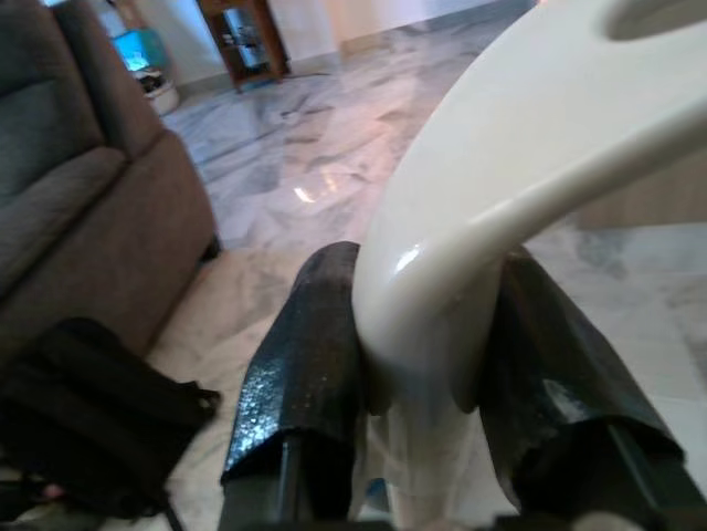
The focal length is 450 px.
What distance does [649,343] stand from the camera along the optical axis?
2.963 ft

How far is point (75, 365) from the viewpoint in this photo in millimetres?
898

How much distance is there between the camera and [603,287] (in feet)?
3.351

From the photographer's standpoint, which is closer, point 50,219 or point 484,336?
point 484,336

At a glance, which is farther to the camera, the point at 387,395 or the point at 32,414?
the point at 32,414

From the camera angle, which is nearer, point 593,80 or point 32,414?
point 593,80

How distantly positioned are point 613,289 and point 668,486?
3.548 ft

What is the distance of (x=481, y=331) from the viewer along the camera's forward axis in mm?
62

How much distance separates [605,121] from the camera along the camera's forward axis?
0.065m

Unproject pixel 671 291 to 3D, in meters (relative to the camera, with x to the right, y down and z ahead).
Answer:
(0.692, 0.068, 0.966)

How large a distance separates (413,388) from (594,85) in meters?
0.054

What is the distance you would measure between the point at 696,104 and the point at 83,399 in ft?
3.475

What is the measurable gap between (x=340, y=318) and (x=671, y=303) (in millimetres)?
1113

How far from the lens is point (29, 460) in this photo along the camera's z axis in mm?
859

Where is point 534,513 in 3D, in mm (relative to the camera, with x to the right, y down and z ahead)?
(30, 42, 74)

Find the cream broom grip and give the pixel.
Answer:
[519, 166]

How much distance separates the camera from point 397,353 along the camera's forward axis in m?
0.062

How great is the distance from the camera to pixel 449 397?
69 millimetres
